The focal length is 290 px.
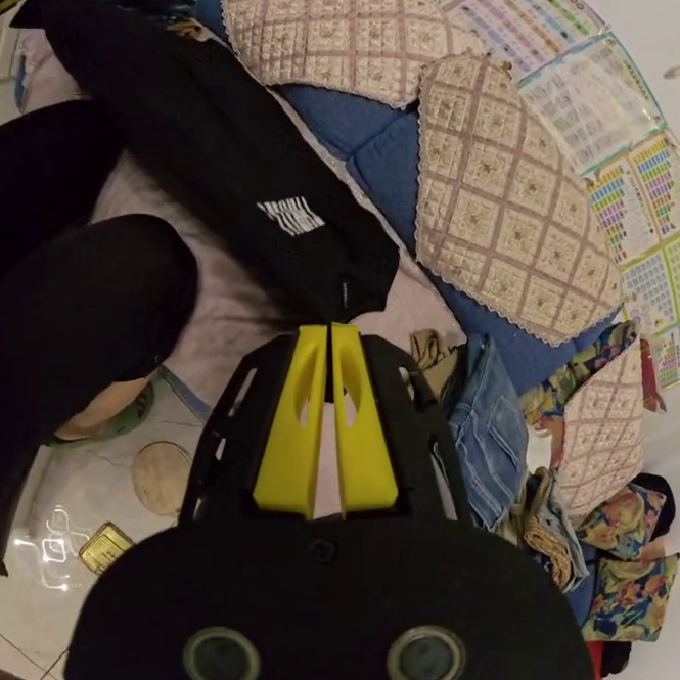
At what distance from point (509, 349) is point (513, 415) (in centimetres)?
30.9

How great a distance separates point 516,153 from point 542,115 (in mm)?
516

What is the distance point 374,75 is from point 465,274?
0.737 meters

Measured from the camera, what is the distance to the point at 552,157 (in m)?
0.692

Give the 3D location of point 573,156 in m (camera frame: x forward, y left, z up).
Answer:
(0.871, -1.057, 0.814)

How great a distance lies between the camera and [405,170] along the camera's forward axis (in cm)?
79.8

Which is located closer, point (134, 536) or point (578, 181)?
point (134, 536)

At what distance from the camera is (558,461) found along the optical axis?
1.032m

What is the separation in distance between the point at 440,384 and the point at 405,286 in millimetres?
309

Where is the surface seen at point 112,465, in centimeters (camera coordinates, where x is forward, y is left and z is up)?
(65.0, 67.3, -37.9)

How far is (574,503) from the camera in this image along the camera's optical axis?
3.651 feet

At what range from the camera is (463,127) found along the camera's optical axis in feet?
2.361

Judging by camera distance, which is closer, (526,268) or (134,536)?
(134,536)

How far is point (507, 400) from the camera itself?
0.735 meters

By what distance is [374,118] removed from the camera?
790 mm

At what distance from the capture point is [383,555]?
4.6 centimetres

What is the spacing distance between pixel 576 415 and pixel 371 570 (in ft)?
4.677

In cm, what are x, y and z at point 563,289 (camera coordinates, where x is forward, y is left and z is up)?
(84.2, -80.9, 17.4)

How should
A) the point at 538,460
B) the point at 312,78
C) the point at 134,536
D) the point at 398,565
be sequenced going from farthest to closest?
1. the point at 538,460
2. the point at 312,78
3. the point at 134,536
4. the point at 398,565

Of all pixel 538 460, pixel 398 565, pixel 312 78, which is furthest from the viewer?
pixel 538 460

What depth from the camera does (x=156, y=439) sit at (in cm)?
75.3

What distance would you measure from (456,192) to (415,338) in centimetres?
48.7

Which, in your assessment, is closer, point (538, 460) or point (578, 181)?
point (578, 181)
